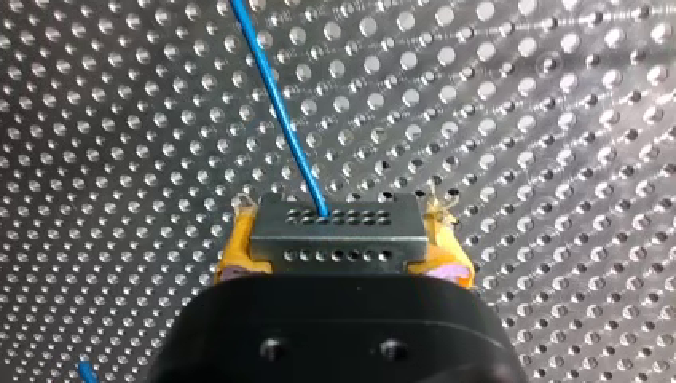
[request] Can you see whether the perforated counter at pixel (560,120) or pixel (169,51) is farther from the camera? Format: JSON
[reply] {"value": "pixel (169,51)"}
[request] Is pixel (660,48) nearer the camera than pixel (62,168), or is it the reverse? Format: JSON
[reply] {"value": "pixel (660,48)"}
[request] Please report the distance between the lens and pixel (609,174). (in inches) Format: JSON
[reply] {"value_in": 10.2}
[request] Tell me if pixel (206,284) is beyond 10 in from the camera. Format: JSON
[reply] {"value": true}
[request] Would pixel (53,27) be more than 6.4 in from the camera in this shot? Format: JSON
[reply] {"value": true}
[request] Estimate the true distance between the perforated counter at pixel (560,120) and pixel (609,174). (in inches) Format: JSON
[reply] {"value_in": 1.6}
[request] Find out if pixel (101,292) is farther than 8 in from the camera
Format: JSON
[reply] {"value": true}
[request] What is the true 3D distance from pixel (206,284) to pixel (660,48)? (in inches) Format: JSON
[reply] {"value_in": 12.3}
